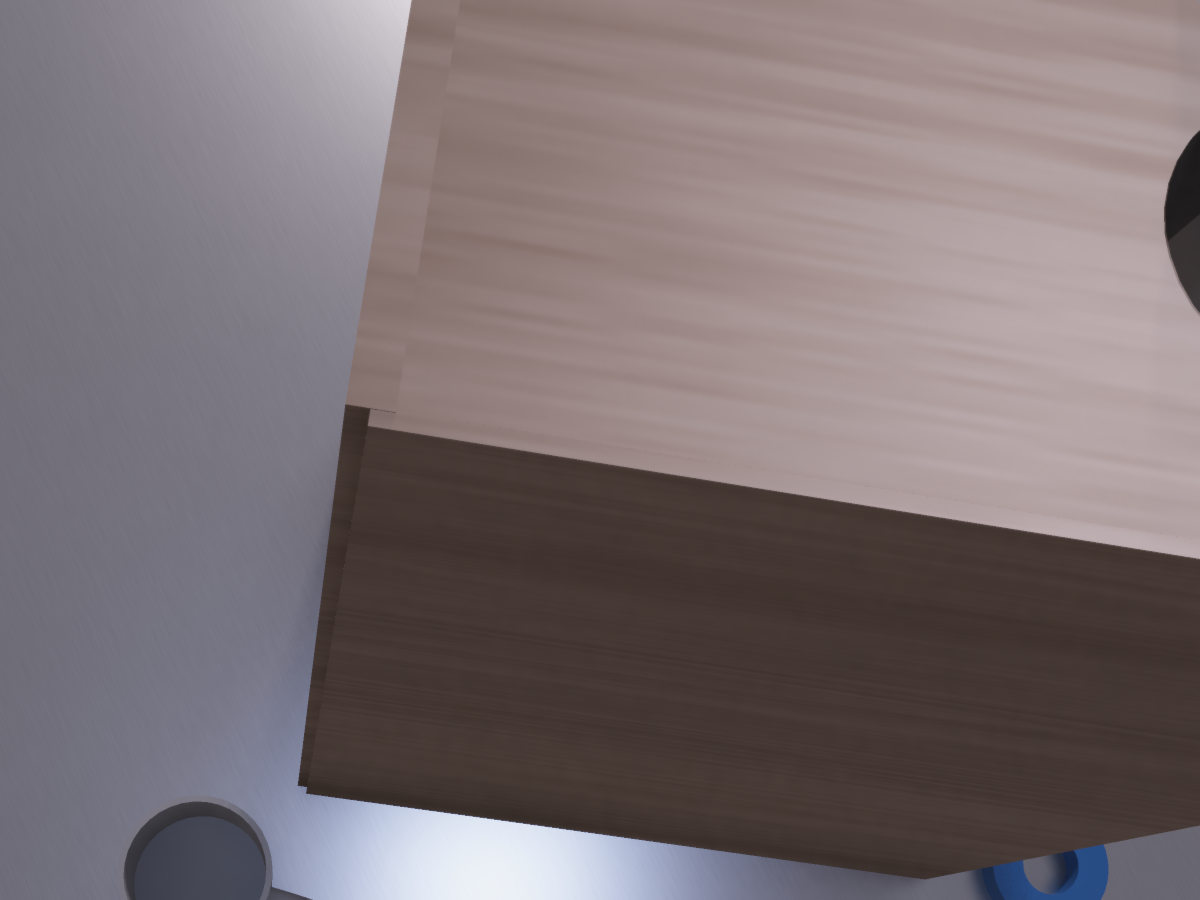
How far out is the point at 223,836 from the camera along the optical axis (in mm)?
1077

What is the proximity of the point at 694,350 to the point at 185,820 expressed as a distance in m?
0.733

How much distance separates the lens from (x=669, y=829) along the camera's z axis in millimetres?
1045

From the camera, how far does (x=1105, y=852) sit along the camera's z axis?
3.718ft

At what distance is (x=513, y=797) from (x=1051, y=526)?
1.994 ft

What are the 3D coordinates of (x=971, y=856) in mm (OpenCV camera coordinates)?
(181, 198, 997)

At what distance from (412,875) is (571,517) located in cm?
67.9

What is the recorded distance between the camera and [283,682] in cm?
110.7

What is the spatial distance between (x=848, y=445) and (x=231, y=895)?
2.411 feet

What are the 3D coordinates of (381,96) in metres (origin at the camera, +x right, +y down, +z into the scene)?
(-0.129, -0.208, 1.205)

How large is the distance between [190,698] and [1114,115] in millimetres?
759

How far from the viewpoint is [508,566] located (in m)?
0.508

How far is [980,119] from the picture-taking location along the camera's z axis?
441 millimetres

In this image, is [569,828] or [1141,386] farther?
[569,828]

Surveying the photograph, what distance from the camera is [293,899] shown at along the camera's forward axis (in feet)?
3.299

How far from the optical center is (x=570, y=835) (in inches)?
43.67

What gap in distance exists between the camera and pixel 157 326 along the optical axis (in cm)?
114.8

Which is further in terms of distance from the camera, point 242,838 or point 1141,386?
point 242,838

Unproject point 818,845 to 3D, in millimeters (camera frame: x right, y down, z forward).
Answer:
(110, 200, 1033)

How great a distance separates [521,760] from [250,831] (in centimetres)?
24.0
